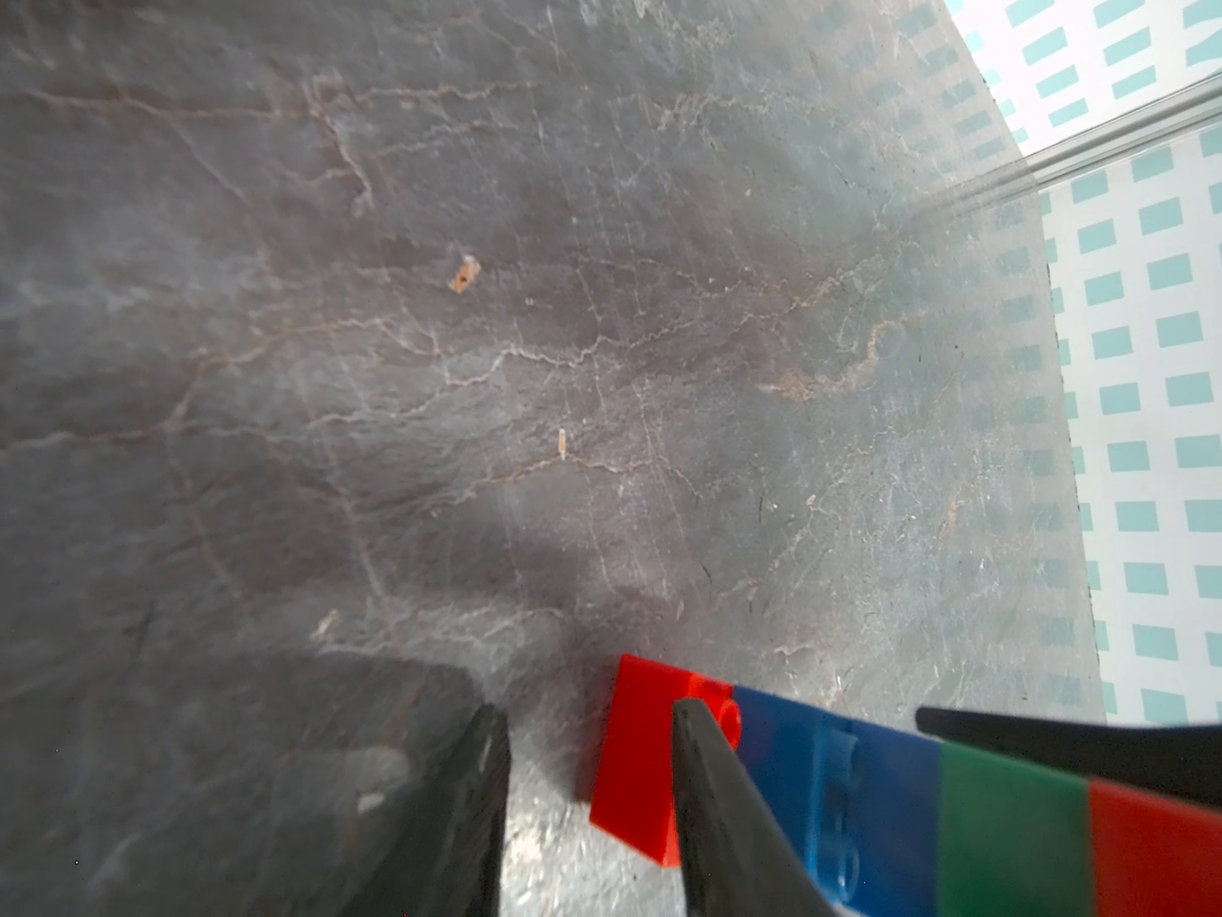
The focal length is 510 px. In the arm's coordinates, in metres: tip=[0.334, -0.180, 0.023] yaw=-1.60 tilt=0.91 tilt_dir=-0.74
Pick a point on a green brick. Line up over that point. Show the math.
Green brick: pixel (1013, 867)
Spot straight below the gripper: (541, 719)
Gap right in the image ≈ 0.039 m
Gap up in the image ≈ -0.012 m
Image right, in the arm's axes = (cos(yaw), sin(yaw)) = (cos(-1.60), sin(-1.60)) = (-0.029, -1.000)
Image up, in the arm's axes = (-sin(yaw), cos(yaw)) = (1.000, -0.029)
Move = gap right × image right + gap up × image up = 0.039 × (-0.029, -1.000) + (-0.012) × (1.000, -0.029) = (-0.013, -0.039) m
New position = tip + move = (0.334, -0.180) + (-0.013, -0.039) = (0.321, -0.219) m
Distance to move = √((-0.013)² + (-0.039)²) = 0.041 m
Lined up already (within 0.02 m)? 0.041 ≥ 0.02, so no
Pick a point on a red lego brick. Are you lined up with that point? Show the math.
Red lego brick: pixel (632, 810)
Spot straight below the gripper: (541, 719)
Gap right in the image ≈ 0.015 m
Gap up in the image ≈ -0.017 m
Image right, in the arm's axes = (cos(yaw), sin(yaw)) = (cos(-1.60), sin(-1.60)) = (-0.029, -1.000)
Image up, in the arm's axes = (-sin(yaw), cos(yaw)) = (1.000, -0.029)
Move = gap right × image right + gap up × image up = 0.015 × (-0.029, -1.000) + (-0.017) × (1.000, -0.029) = (-0.017, -0.015) m
New position = tip + move = (0.334, -0.180) + (-0.017, -0.015) = (0.317, -0.195) m
Distance to move = √((-0.017)² + (-0.015)²) = 0.023 m
Lined up (within 0.02 m)? 0.023 ≥ 0.02, so no
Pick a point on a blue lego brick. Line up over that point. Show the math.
Blue lego brick: pixel (896, 797)
Spot straight below the gripper: (541, 719)
Gap right in the image ≈ 0.040 m
Gap up in the image ≈ -0.009 m
Image right, in the arm's axes = (cos(yaw), sin(yaw)) = (cos(-1.60), sin(-1.60)) = (-0.029, -1.000)
Image up, in the arm's axes = (-sin(yaw), cos(yaw)) = (1.000, -0.029)
Move = gap right × image right + gap up × image up = 0.040 × (-0.029, -1.000) + (-0.009) × (1.000, -0.029) = (-0.010, -0.040) m
New position = tip + move = (0.334, -0.180) + (-0.010, -0.040) = (0.324, -0.220) m
Distance to move = √((-0.010)² + (-0.040)²) = 0.041 m
Lined up already (within 0.02 m)? 0.041 ≥ 0.02, so no
